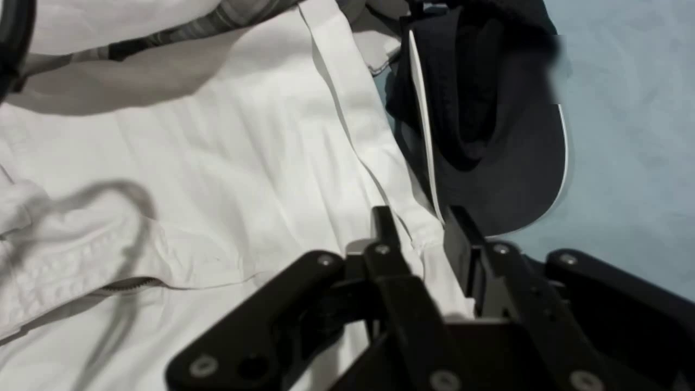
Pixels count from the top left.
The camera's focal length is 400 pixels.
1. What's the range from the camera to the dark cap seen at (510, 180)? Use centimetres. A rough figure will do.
32 cm
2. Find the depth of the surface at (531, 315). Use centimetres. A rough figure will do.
9 cm
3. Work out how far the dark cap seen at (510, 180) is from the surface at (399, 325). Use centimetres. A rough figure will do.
26 cm
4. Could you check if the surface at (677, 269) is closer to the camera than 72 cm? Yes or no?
Yes
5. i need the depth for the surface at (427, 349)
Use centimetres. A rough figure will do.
8 cm
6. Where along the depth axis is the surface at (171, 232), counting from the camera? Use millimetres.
276 mm
